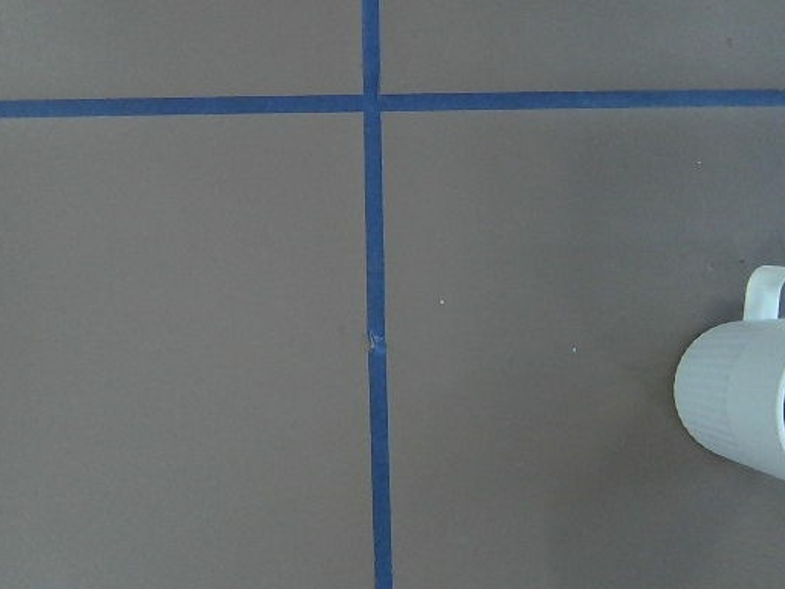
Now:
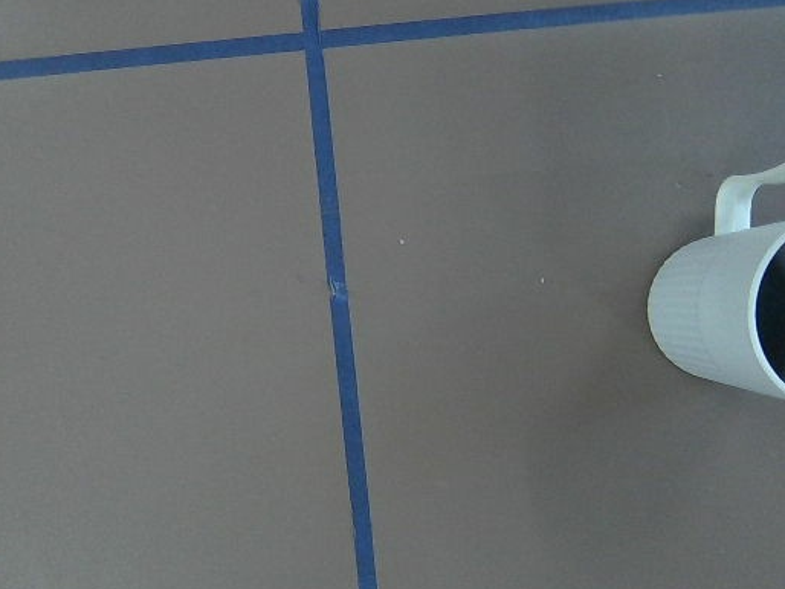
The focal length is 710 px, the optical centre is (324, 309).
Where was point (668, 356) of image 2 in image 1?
[691, 432]
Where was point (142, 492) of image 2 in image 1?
[171, 525]
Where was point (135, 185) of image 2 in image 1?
[190, 227]
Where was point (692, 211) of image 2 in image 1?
[723, 294]
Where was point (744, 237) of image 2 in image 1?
[775, 328]
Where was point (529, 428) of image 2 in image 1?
[551, 491]
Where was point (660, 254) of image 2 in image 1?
[689, 333]
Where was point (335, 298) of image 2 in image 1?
[373, 350]
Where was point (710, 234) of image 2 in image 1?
[740, 318]
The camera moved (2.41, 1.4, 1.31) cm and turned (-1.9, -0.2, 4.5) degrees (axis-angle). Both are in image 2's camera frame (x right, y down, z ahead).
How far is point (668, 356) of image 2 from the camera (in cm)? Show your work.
In image 1: (691, 432)
Lens distortion: small
Without the rotation = (691, 432) rotated by (1.9, 0.2, -4.5) degrees = (700, 379)
Shift in x = 700 - 668 = 32 px
Pixels from centre = 700 - 324 = 376 px
Depth = (focal length * move right - pixels from centre * move ahead) / shift = (710 * 2.41 - 376 * 1.31) / 32 = (1711.1 - 492.56) / 32 = 1218.54 / 32 = 38.1 cm
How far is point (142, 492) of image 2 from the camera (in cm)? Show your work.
In image 1: (171, 525)
Lens distortion: small
Without the rotation = (171, 525) rotated by (1.9, 0.2, -4.5) degrees = (191, 510)
Shift in x = 191 - 142 = 49 px
Pixels from centre = 191 - 324 = -133 px
Depth = (focal length * move right - pixels from centre * move ahead) / shift = (710 * 2.41 - (-133) * 1.31) / 49 = (1711.1 - (-174.23)) / 49 = 1885.33 / 49 = 38.5 cm
